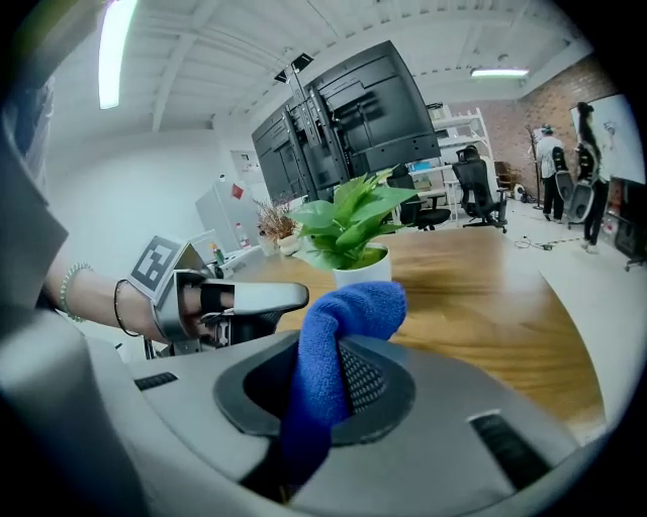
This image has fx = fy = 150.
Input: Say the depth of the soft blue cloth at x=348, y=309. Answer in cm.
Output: 10.1 cm
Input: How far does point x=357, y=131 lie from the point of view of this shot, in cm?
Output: 63.2 cm
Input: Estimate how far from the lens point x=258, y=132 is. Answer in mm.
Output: 992 mm
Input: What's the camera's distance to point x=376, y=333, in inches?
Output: 4.2 in
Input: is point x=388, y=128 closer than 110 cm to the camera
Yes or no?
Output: yes
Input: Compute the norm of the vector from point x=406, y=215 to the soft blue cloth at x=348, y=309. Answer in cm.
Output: 200.8 cm
